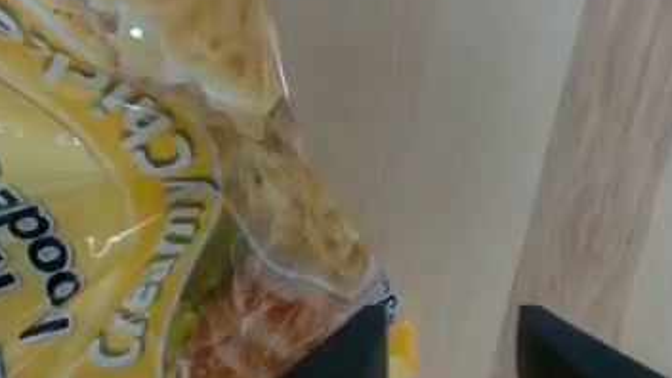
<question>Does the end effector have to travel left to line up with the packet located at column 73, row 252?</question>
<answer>Yes</answer>
